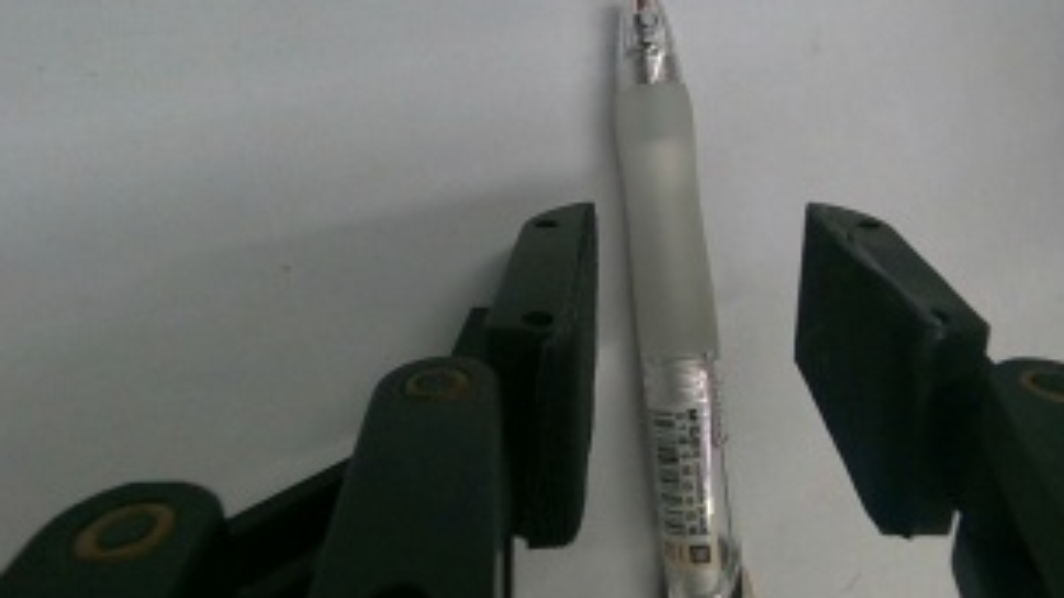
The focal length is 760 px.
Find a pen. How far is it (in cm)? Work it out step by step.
Location: (673, 368)
Opposite edges: (637, 338), (717, 328)
Apparent size = √((717 − 637)² + (338 − 328)²) = 81 px
Actual size ≈ 1.2 cm
Depth = focal length × actual size / apparent size = 760 × 1.2 / 81 = 11.3 cm
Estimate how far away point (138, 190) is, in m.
0.076
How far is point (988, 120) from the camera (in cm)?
16.3
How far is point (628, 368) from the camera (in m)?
0.109
